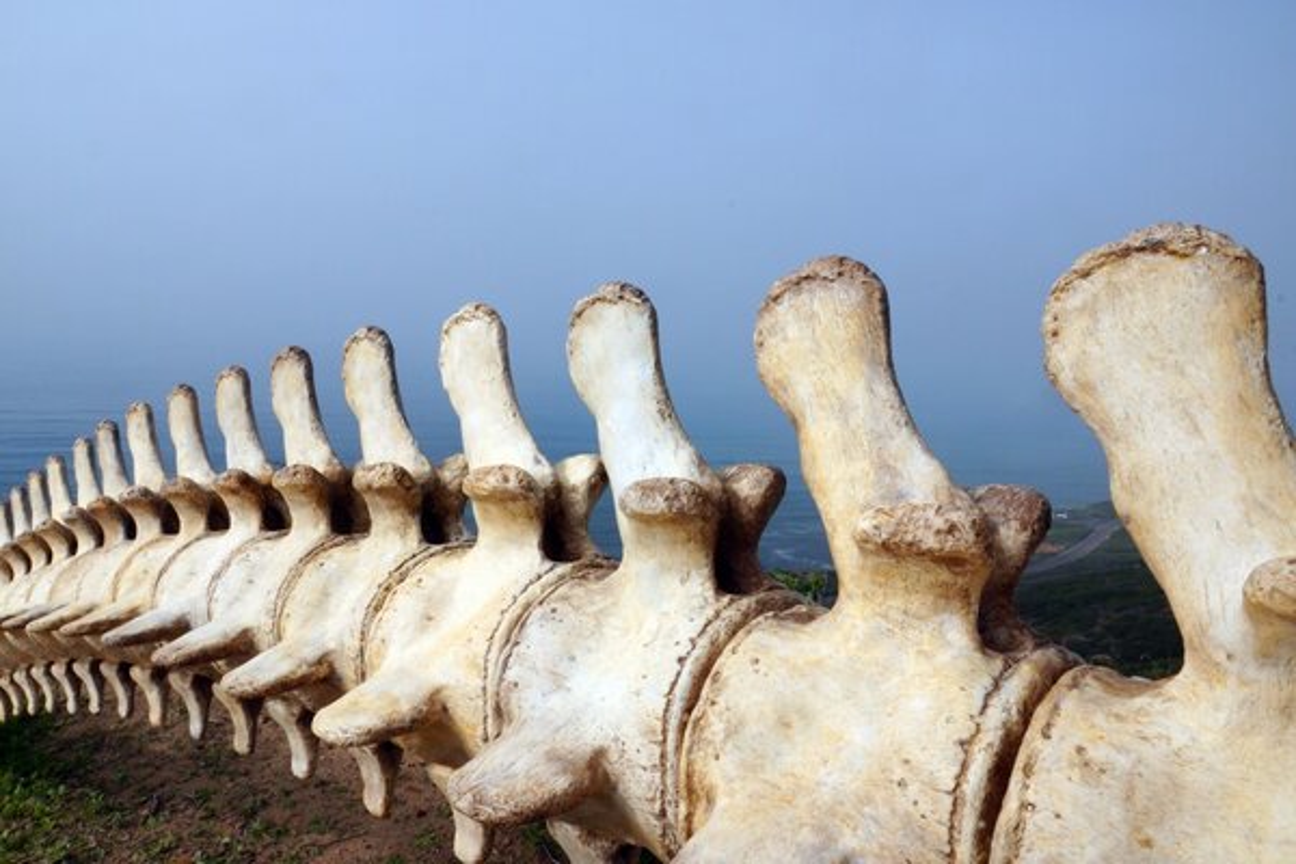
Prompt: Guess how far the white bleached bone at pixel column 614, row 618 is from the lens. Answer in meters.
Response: 1.58

